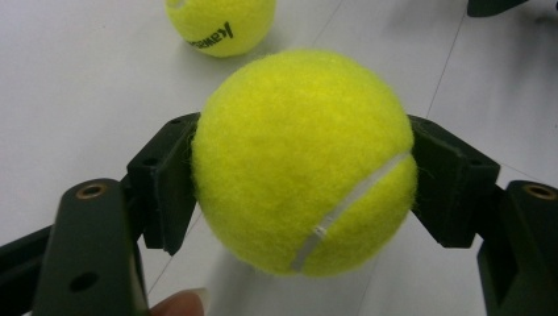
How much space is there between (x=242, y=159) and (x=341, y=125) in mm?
27

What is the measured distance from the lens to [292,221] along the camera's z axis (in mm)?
74

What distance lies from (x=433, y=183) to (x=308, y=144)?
0.149 ft

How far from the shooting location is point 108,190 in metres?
0.07

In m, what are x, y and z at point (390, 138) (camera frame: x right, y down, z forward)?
(0.030, -0.005, 0.076)

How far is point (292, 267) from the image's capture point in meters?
0.08

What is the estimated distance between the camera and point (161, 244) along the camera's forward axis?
81 mm

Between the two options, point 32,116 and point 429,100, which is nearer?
point 32,116

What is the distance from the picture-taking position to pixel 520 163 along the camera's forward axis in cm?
17.9

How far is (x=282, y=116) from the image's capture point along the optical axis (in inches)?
2.89

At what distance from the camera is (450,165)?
0.265ft

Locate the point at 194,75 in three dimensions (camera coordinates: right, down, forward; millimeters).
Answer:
(-56, -55, 189)

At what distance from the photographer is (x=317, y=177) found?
0.07 meters

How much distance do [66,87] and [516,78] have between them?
0.31 metres

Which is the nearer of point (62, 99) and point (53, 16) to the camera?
point (62, 99)

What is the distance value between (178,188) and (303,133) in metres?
0.04

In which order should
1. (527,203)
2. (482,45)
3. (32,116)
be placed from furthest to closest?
(482,45) > (32,116) > (527,203)

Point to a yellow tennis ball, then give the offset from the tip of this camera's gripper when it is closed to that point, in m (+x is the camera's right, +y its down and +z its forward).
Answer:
(303, 161), offset (0.001, 0.005, -0.036)
